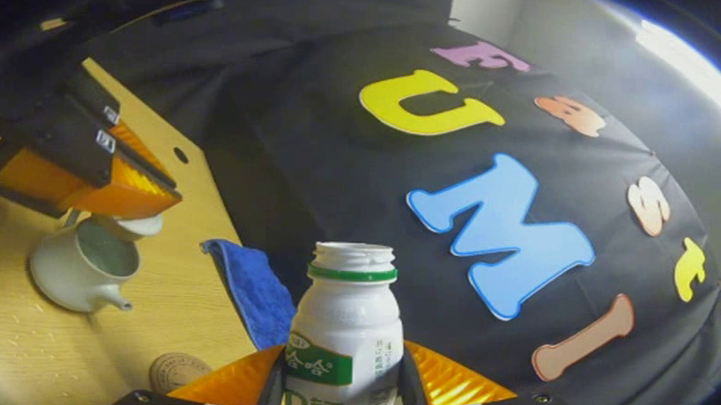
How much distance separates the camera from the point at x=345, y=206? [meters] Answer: Somewhere near 0.624 m.
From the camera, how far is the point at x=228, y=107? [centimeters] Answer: Its depth is about 82.6 cm.
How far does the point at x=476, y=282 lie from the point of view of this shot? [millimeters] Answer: Somewhere near 491 mm.
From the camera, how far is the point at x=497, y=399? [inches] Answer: Somewhere near 3.0 in.
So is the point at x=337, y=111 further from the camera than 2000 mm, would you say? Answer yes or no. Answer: no
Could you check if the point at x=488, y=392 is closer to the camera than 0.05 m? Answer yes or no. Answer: no
